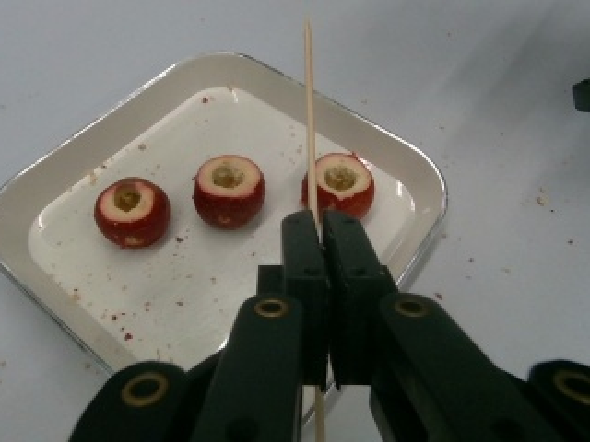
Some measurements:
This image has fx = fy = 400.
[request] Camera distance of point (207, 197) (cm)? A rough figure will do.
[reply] 16 centimetres
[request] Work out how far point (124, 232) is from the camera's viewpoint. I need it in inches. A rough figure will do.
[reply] 6 inches
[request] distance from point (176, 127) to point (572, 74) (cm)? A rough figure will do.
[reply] 24 centimetres
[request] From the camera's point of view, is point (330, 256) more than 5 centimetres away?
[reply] yes
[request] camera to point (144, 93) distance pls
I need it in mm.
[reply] 193 millimetres
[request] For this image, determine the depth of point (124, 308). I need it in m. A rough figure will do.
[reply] 0.15 metres
